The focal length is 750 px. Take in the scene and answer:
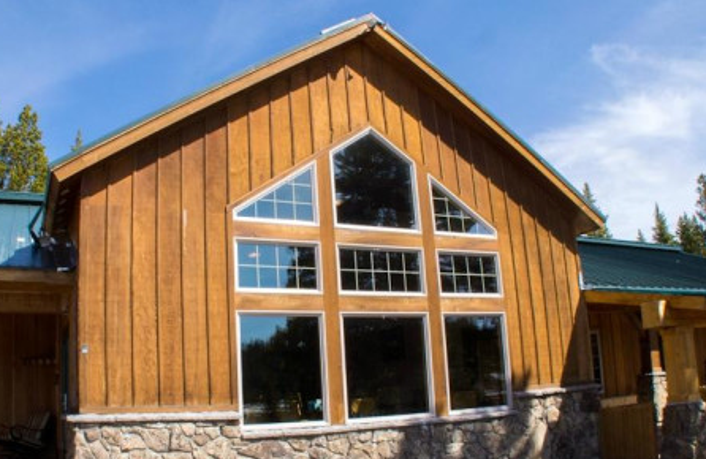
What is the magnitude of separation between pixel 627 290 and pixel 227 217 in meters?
7.33

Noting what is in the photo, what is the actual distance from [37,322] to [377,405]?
20.1ft

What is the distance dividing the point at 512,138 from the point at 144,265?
6.33 meters

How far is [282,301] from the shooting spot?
386 inches

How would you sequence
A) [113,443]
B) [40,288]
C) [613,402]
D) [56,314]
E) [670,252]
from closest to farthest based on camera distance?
[113,443], [40,288], [56,314], [613,402], [670,252]

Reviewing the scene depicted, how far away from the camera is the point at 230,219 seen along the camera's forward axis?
31.8 feet

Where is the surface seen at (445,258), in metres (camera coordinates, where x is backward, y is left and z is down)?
(-11.53, -1.39, 0.45)

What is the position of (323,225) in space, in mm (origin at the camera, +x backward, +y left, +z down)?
(-10432, 423, -52)

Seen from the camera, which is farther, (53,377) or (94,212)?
(53,377)

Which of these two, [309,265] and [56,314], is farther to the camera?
[56,314]

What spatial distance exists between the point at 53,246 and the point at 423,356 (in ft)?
18.9

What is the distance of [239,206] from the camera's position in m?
9.83

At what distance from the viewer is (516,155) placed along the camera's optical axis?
12.5m

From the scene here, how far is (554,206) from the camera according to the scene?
13.1m

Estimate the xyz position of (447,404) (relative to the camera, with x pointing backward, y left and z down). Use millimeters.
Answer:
(-10833, -1338, 2522)

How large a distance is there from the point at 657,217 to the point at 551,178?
49172mm

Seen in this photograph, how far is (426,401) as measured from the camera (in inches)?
423

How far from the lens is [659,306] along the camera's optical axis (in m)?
11.7

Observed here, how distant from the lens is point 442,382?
10886 mm

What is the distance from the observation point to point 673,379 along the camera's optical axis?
11794 millimetres

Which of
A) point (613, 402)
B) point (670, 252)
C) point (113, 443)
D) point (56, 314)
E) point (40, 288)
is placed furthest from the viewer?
point (670, 252)

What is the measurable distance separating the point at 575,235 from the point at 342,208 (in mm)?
4771

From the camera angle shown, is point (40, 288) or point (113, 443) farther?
point (40, 288)
